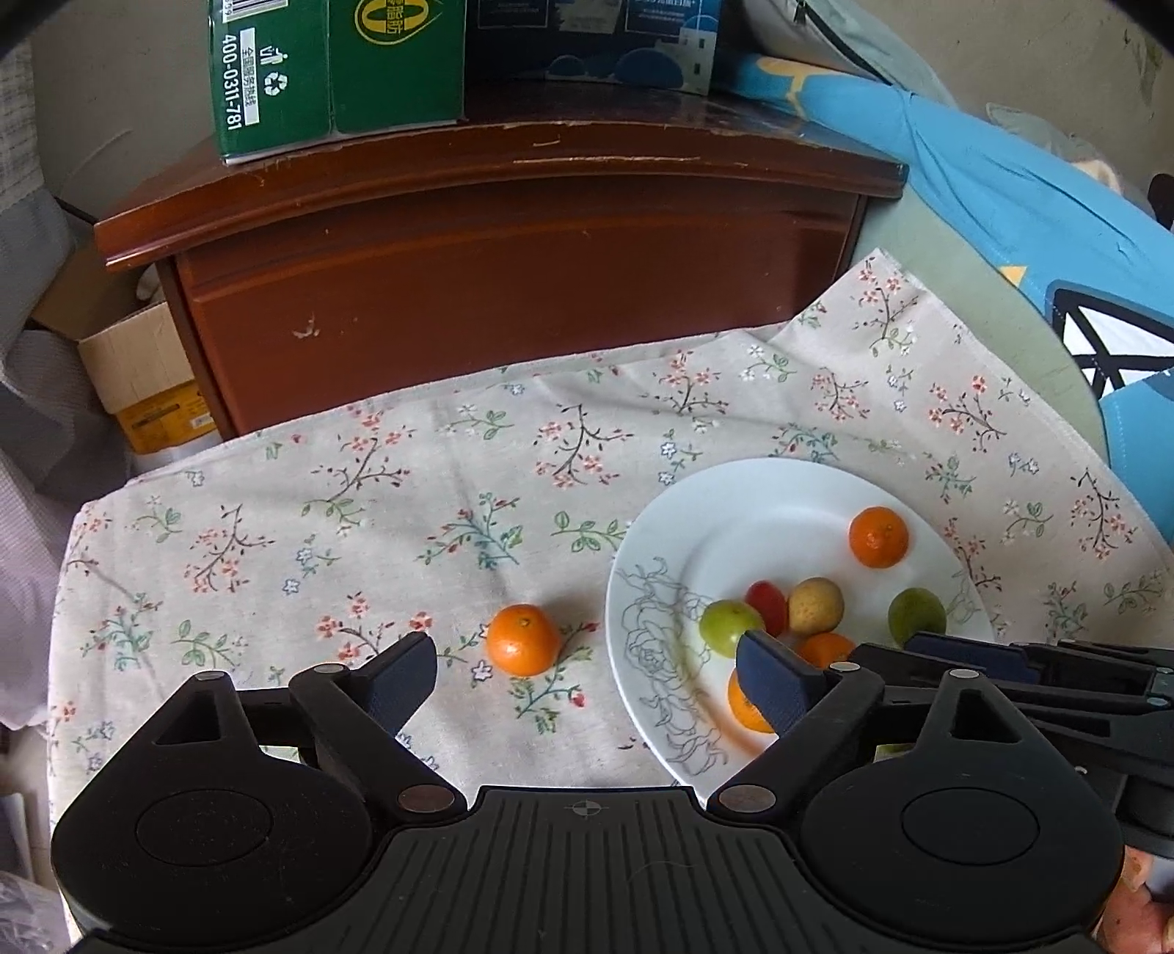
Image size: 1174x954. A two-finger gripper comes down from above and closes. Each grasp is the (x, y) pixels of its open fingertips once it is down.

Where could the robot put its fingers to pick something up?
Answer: [[462, 650], [583, 644]]

